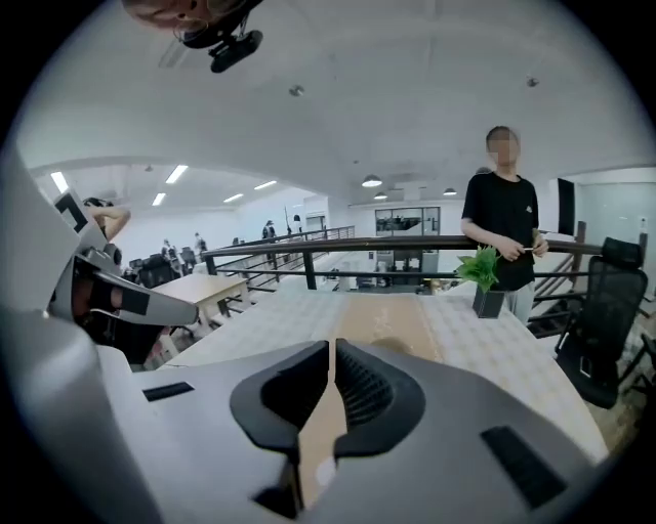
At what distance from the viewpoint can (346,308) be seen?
2.137 ft

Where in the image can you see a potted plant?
(481, 271)

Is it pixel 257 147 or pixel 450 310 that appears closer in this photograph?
pixel 450 310

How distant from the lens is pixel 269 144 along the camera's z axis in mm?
2052

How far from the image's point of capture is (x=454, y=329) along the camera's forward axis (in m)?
0.41

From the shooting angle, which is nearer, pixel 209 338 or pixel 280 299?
pixel 209 338

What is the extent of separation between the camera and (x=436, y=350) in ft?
1.16

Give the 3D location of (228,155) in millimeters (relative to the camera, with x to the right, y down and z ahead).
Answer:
(-1445, -1488, 1658)

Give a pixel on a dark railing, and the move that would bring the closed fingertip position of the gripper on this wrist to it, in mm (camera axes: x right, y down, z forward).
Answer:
[338, 247], offset (52, -144, 870)

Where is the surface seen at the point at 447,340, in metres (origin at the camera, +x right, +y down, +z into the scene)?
(0.356, 0.243, 0.379)

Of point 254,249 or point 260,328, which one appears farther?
point 254,249

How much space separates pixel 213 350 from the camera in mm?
418

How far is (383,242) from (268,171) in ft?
8.44

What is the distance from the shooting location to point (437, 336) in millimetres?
407

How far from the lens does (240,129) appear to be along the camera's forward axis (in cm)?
155.1

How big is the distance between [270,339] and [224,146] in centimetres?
244.1

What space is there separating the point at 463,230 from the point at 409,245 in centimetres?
30.6

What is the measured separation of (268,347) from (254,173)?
8.875 feet

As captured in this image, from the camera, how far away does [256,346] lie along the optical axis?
45.2 cm
